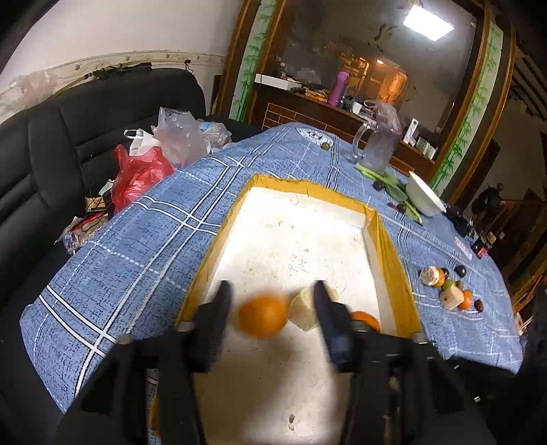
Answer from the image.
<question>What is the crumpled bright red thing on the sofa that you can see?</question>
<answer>A plastic bag</answer>
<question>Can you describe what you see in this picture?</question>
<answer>A dark gripper is over an open box with round orange items and a pale chunk inside, on a table with a blue patterned cloth, with a black sofa on the left and a mirror behind.</answer>
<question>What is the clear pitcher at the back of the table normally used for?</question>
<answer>Holding and pouring drinks</answer>
<question>Give the 3D distance separating the spot at pixel (263, 344) and the spot at pixel (334, 317). Answer in centimeters.</question>
<answer>8.7</answer>
